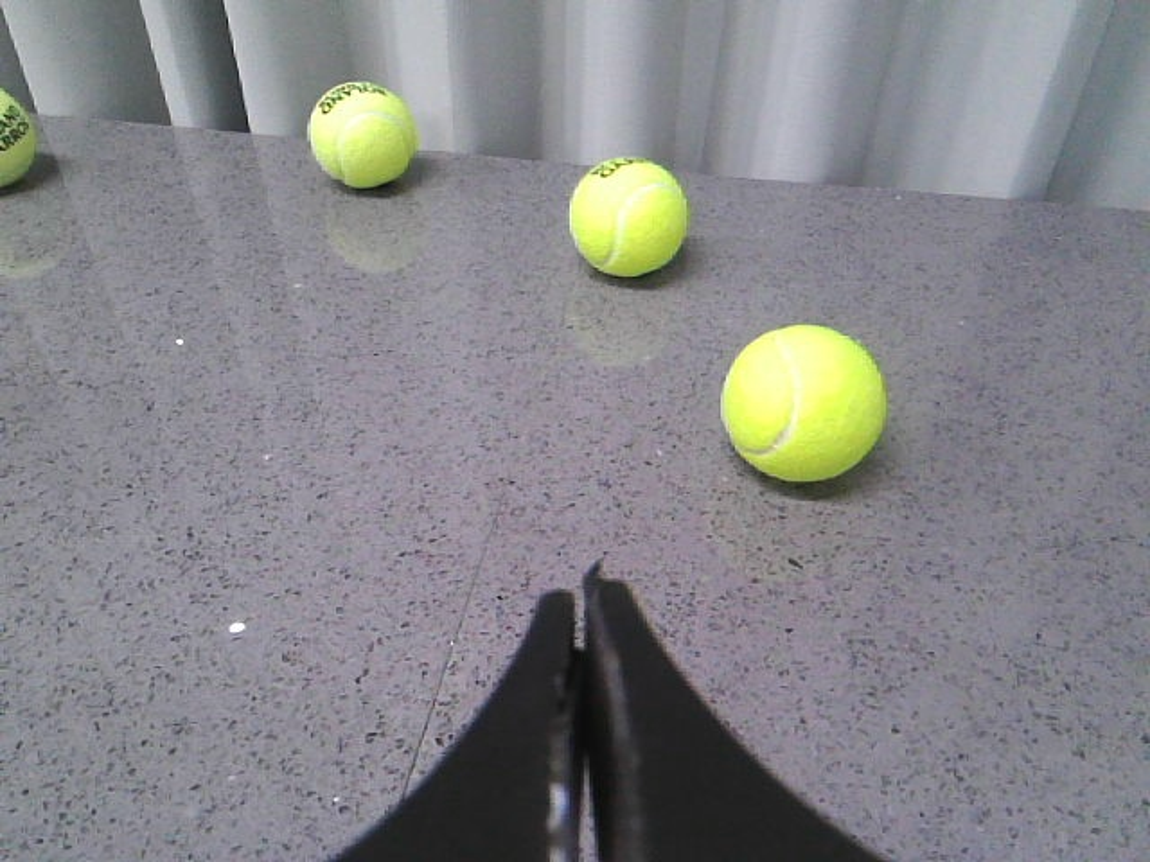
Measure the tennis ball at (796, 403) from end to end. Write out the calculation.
Real size ≈ 6.6 cm
Endpoints: (721, 403), (884, 403)
Apparent size = 884 - 721 = 163 px
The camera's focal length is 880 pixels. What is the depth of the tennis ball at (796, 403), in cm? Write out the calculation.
Distance from the camera = focal length · real size / apparent size = 880 · 6.6 / 163 = 35.6 cm
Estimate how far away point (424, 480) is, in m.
0.384
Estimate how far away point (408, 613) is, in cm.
32.9
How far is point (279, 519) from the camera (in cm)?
36.4
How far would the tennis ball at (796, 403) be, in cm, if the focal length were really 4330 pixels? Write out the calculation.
Distance from the camera = focal length · real size / apparent size = 4330 · 6.6 / 163 = 175.3 cm
